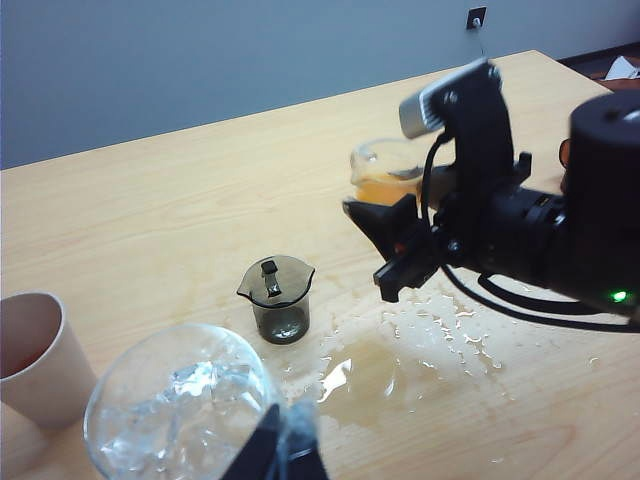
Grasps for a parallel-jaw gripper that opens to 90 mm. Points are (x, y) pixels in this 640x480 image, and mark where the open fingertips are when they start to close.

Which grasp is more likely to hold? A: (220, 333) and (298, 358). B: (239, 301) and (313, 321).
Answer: B

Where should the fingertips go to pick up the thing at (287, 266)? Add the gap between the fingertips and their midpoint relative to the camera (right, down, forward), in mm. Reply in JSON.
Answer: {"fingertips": [[229, 310], [327, 293]], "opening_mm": 89, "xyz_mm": [-45, 54, 409]}

